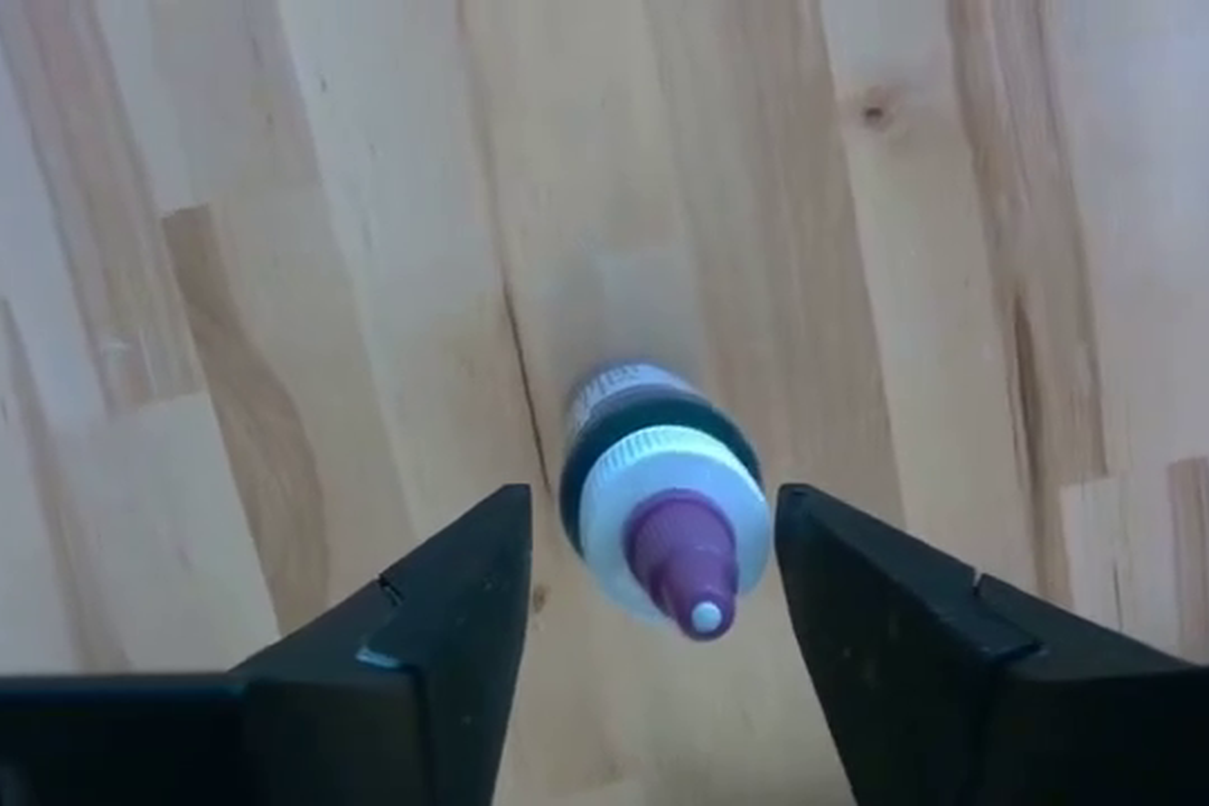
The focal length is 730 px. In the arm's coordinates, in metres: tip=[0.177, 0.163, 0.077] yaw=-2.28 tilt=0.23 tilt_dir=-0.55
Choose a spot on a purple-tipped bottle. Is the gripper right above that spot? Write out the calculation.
Purple-tipped bottle: at (659, 513)
Where the gripper would land: (672, 526)
Gap right in the image ≈ -0.002 m
Gap up in the image ≈ 0.004 m
Image right, in the arm's axes = (cos(yaw), sin(yaw)) = (cos(-2.28), sin(-2.28)) = (-0.651, -0.759)
Image up, in the arm's axes = (-sin(yaw), cos(yaw)) = (0.759, -0.651)
Move = gap right * image right + gap up * image up = -0.002 * (-0.651, -0.759) + 0.004 * (0.759, -0.651) = (0.004, -0.001) m
Target = tip + move = (0.177, 0.163) + (0.004, -0.001) = (0.181, 0.162) m
Length of the move = sqrt(0.004^2 + (-0.001)^2) = 0.004 m
Lined up (within 0.02 m)? 0.004 < 0.02, so yes
